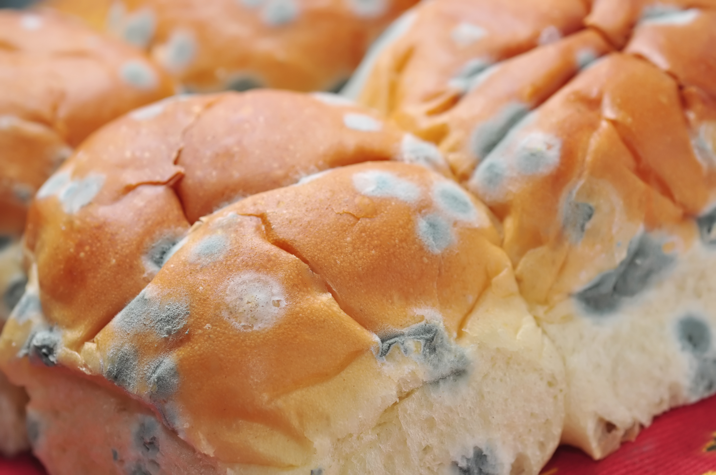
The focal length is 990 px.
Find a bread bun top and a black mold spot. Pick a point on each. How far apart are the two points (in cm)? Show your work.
Bread bun top: pixel (180, 187), depth ≈ 21.2 cm
Black mold spot: pixel (626, 276), depth ≈ 21.8 cm
Offset across the image ≈ 9.9 cm
Depth offset = 21.8 − 21.2 = 0.6 cm
Straight-line distance = √(offset across the image² + depth offset²) = √(9.9² + 0.6²) = 9.9 cm
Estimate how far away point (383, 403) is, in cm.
19.3
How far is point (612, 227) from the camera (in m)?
0.211
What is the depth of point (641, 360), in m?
0.219
